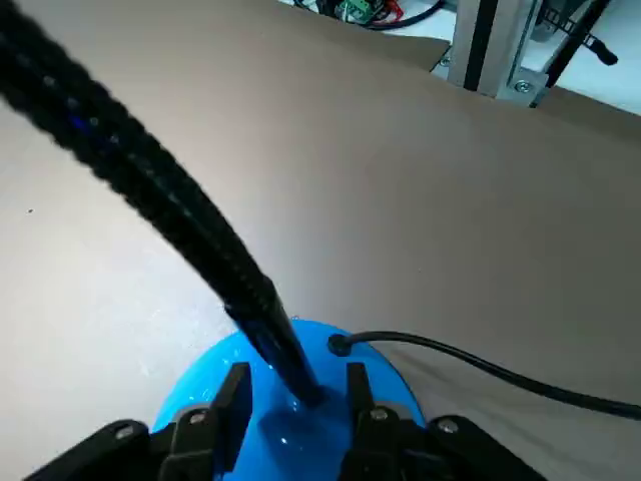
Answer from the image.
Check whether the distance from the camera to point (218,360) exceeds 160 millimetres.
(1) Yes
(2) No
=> 1
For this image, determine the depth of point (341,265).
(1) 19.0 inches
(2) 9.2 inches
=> 2
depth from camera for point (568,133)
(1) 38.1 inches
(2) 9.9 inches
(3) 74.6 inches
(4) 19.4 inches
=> 2
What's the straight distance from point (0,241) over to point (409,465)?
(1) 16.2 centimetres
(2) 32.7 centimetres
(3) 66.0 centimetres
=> 2
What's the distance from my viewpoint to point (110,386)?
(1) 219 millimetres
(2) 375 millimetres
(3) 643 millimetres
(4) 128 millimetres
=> 1
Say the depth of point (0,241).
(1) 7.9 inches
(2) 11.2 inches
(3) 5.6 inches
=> 2
